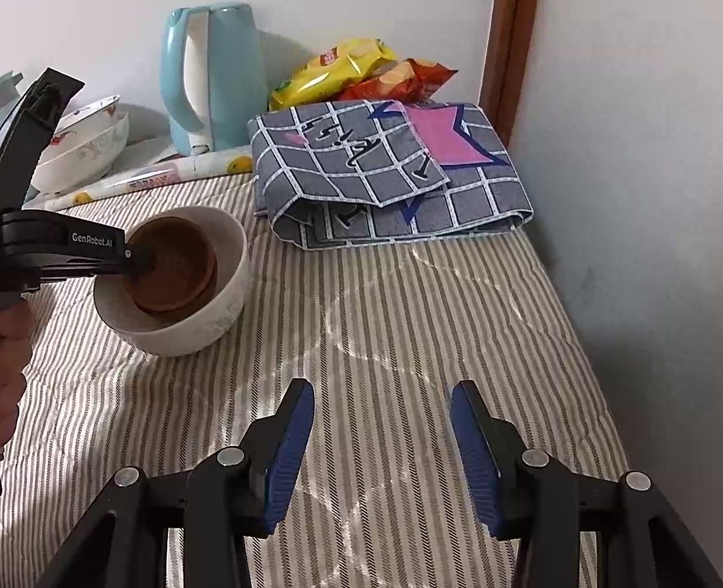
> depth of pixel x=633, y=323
30.7 cm
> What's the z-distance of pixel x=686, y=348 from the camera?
22.7 cm
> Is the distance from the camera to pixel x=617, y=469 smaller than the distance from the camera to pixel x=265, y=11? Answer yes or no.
yes
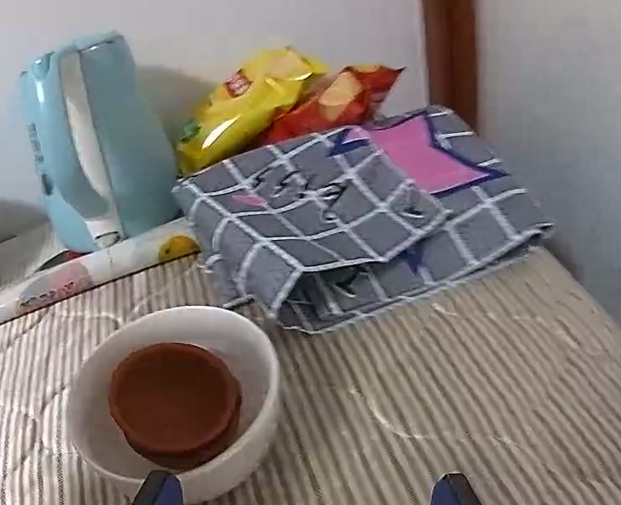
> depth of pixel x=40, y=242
53.9 cm
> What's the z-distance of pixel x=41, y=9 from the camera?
47.3 cm
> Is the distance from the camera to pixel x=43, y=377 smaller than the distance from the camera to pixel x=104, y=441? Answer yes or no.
no
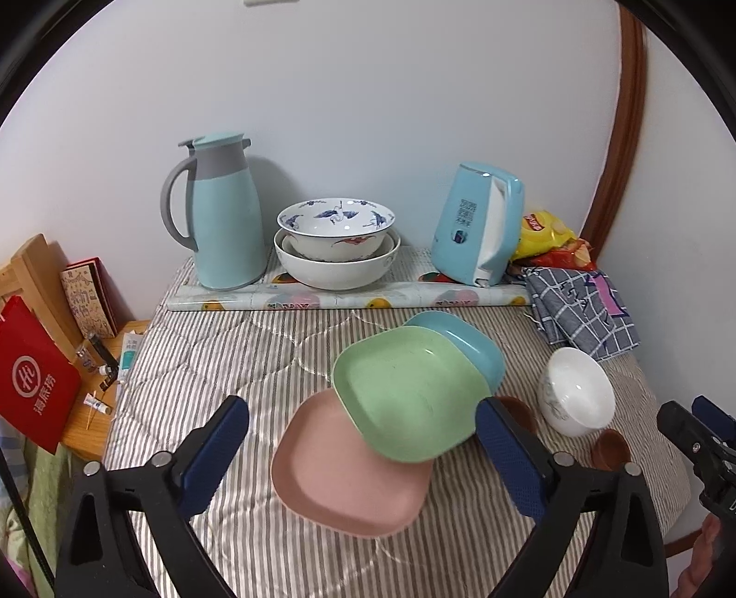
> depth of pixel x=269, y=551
16.5 cm
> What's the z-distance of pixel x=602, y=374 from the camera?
28.1 cm
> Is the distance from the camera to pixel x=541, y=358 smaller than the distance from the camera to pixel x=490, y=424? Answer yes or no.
no
